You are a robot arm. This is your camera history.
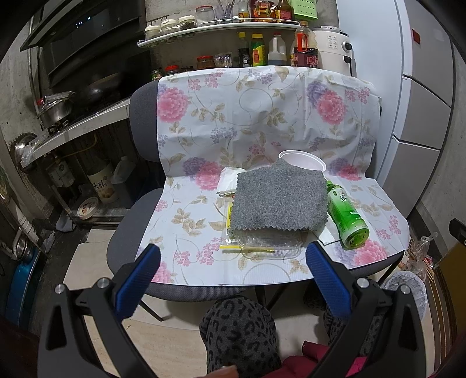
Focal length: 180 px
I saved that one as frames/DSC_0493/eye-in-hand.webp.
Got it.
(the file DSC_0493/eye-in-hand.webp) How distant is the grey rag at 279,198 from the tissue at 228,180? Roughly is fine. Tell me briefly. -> It's about 0.21 meters.
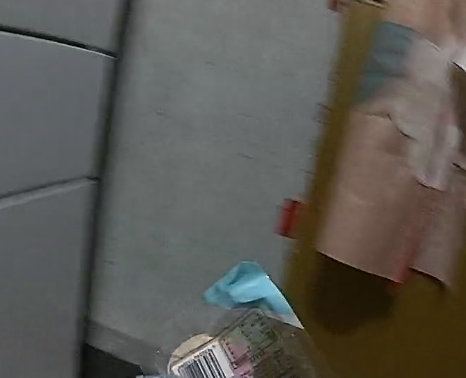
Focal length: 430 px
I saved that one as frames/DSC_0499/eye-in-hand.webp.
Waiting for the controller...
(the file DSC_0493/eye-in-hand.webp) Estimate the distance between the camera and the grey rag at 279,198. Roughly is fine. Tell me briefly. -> Approximately 0.36 meters.
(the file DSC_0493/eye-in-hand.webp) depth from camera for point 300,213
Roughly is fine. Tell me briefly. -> I'd say 0.33 meters.
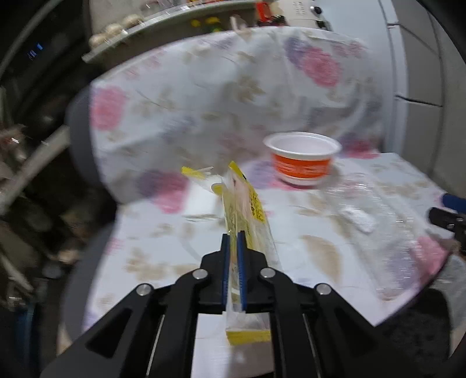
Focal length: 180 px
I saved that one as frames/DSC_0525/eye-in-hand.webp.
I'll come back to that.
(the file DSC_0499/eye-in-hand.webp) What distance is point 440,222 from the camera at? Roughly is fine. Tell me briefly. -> Estimated at 0.75 meters.
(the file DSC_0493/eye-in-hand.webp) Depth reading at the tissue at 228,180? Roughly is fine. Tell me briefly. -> Somewhere near 0.54 meters.
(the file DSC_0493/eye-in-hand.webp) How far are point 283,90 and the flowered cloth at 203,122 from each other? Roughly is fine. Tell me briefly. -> About 0.25 meters apart.
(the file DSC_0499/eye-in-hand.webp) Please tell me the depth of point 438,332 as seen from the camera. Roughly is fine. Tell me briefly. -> 0.78 meters.
